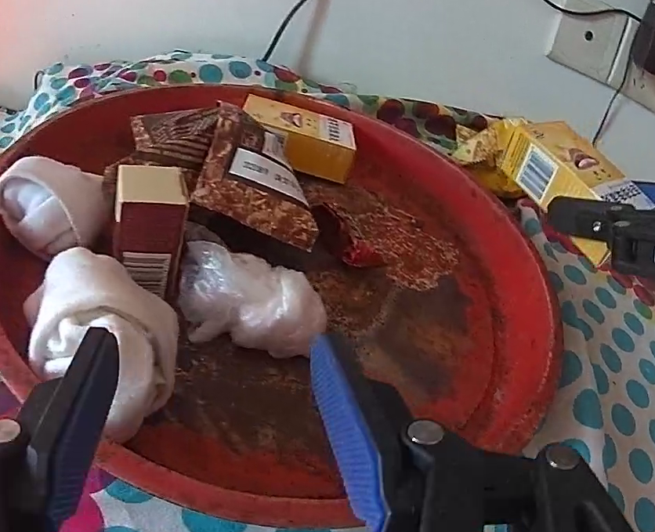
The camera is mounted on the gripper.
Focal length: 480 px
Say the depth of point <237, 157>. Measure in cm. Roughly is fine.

About 24 cm.

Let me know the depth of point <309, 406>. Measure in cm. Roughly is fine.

It's about 21 cm away.

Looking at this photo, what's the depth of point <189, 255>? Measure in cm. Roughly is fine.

I'd say 21 cm.

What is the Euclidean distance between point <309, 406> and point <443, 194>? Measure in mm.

Estimated: 206 mm.

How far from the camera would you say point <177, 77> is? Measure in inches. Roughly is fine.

It's 17 in away.

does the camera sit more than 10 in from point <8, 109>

Yes.

